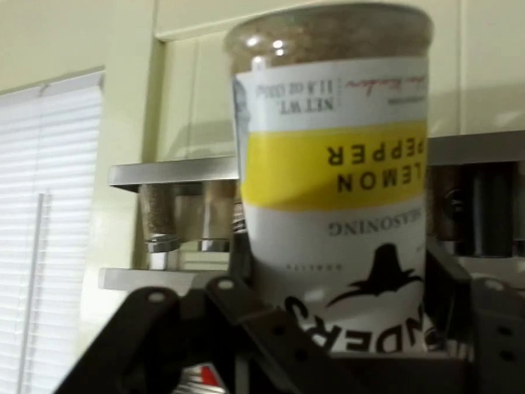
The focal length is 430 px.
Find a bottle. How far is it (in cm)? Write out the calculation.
Pixel: (335, 176)
Edges: (239, 182), (425, 177)
Apparent size = sqrt((425 - 239)^2 + (182 - 177)^2) = 186 px
Real size ≈ 5.9 cm
Distance = focal length * real size / apparent size = 430 * 5.9 / 186 = 13.6 cm
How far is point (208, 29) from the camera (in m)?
0.583
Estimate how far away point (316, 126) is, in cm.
12.2
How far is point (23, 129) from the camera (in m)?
0.862
